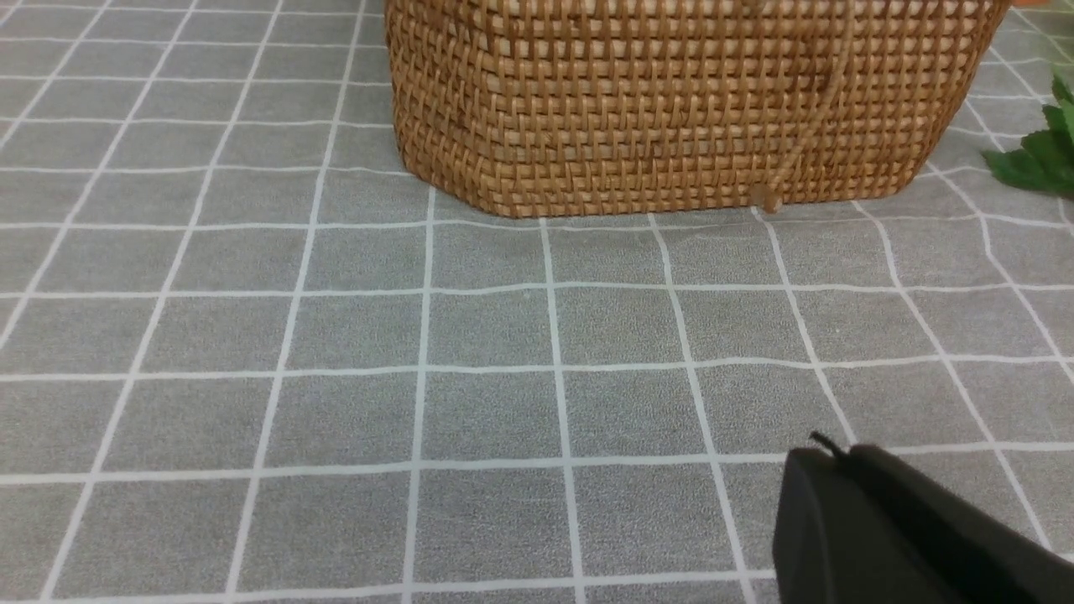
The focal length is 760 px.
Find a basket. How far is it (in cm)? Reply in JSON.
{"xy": [671, 101], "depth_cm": 29.9}
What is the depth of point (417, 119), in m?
0.33
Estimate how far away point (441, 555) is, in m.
0.22
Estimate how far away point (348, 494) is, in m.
0.23
